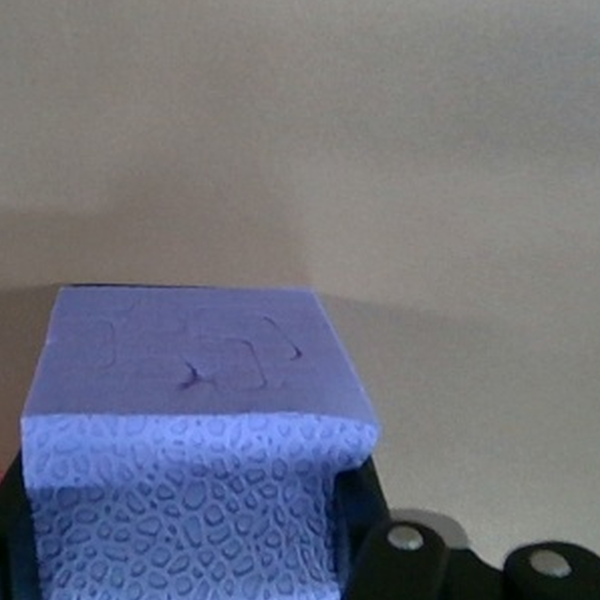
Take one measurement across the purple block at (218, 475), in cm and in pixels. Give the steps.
Actual size ~ 5.2 cm
Edge pixels: (25, 475), (333, 475)
Apparent size = 333 - 25 = 308 px
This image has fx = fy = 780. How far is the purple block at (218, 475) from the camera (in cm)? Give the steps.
Distance from the camera = focal length * actual size / apparent size = 780 * 5.2 / 308 = 13.2 cm
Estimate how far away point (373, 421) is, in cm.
13.5
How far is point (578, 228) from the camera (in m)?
0.184
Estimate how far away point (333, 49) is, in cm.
16.7
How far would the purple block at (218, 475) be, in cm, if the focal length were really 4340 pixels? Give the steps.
Distance from the camera = focal length * actual size / apparent size = 4340 * 5.2 / 308 = 73.3 cm
